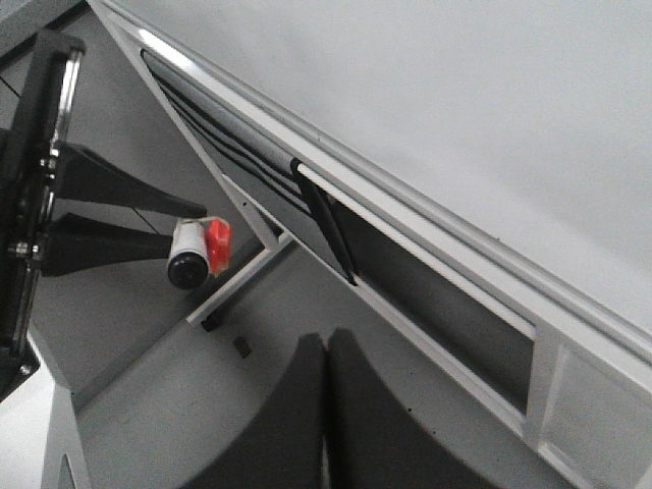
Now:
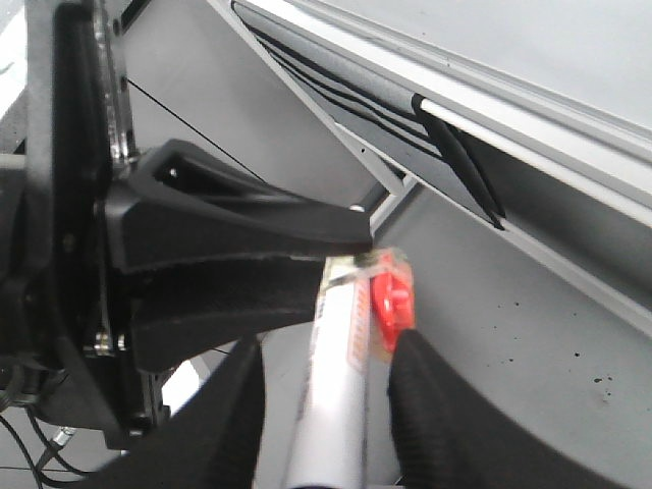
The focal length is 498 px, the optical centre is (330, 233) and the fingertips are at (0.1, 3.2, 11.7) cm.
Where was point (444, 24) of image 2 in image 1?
[317, 109]
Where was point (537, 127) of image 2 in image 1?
[388, 203]
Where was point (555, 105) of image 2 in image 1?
[400, 188]
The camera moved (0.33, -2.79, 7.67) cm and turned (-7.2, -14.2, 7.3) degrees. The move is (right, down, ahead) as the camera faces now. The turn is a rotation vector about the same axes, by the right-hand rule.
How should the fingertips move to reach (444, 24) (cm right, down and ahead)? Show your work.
Match in image 1: (317, 109)
Lens distortion: small, but there's too little parallax to triangulate reliably
Depth ≈ 28.9 cm
Right of the camera = (x - centre x) · depth / focal length = (444 - 330) · 28.9 / 498 = 6.6 cm
Down from the camera = (y - centre y) · depth / focal length = (24 - 233) · 28.9 / 498 = -12.1 cm
Offset = (right, down, depth) - fingertips = (6.6, -12.1, 28.9) - (0.1, 3.2, 11.7) = (6.5, -15.3, 17.2) cm
If I closed now, would that point be between the fingertips? no
